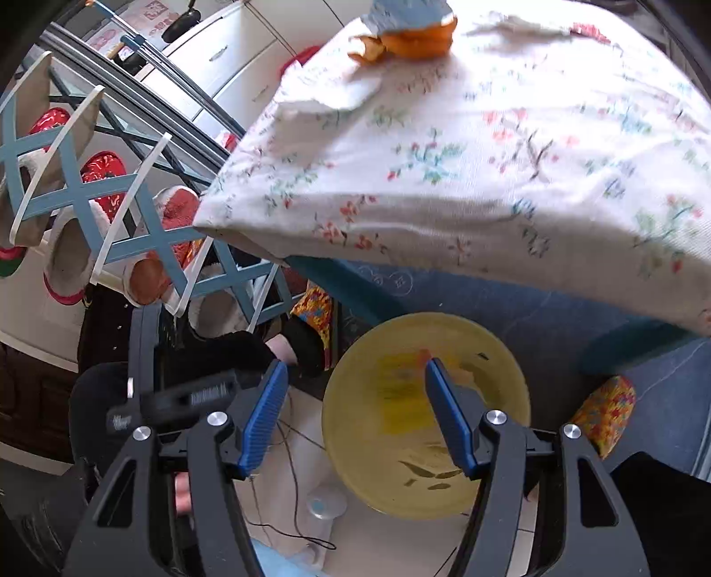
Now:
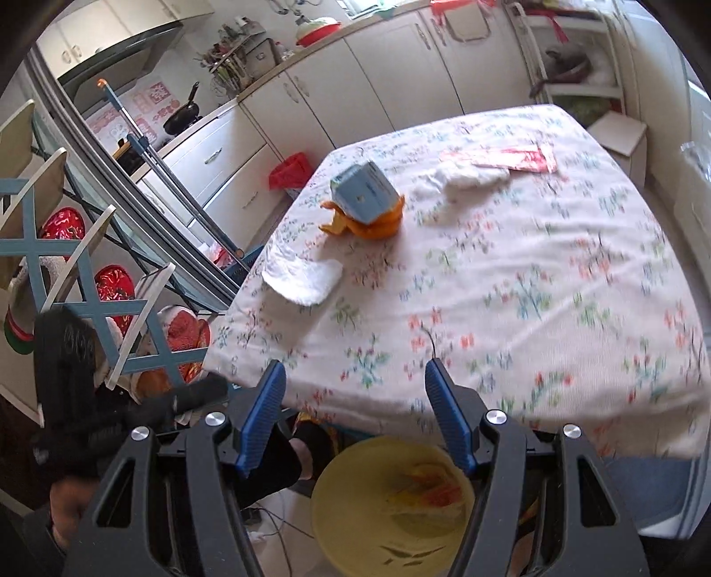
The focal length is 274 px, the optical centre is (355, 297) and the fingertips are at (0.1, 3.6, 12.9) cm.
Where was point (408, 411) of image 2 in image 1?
[507, 214]
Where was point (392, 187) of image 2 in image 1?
[444, 1]
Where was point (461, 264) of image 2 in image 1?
[535, 79]
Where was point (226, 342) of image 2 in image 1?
[223, 186]
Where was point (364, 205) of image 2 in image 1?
[411, 11]
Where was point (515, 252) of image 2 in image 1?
[596, 82]
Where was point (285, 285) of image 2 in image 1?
[305, 100]
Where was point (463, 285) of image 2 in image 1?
[545, 93]
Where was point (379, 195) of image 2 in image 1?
[429, 5]
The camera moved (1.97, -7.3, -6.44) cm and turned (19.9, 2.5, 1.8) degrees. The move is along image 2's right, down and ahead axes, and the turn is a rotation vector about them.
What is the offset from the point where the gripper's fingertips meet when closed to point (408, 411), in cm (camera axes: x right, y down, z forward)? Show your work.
Match in image 1: (507, 214)
Lens distortion: too large to triangulate
Estimated depth: about 16.1 cm
Right of the camera: about 3.4 cm
Down from the camera: about 7.3 cm
Offset = (right, down, depth) - fingertips = (3.4, 7.3, 16.1) - (0.1, 3.6, 12.9) = (3.3, 3.7, 3.2) cm
Between the fingers? no
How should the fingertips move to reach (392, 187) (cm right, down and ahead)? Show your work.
Match in image 1: (444, 1)
Lens distortion: too large to triangulate
Estimated depth: about 23.1 cm
Right of the camera: about 3.3 cm
Down from the camera: about -9.9 cm
Offset = (right, down, depth) - fingertips = (3.3, -9.9, 23.1) - (0.1, 3.6, 12.9) = (3.2, -13.5, 10.2) cm
Between the fingers? no
